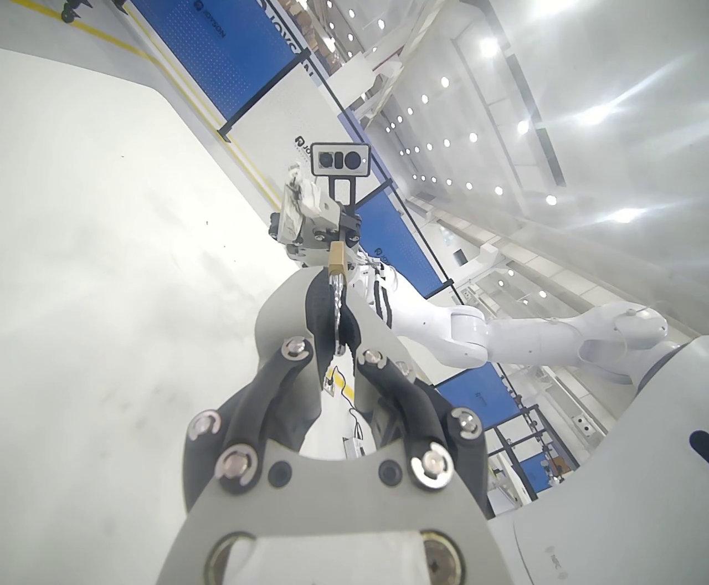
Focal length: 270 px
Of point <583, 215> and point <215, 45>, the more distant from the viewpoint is point <583, 215>.
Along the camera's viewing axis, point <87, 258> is 0.22 meters out.
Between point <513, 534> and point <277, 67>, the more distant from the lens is point <277, 67>.
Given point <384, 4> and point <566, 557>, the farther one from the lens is point <384, 4>.
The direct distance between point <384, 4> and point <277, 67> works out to 4.05 meters.
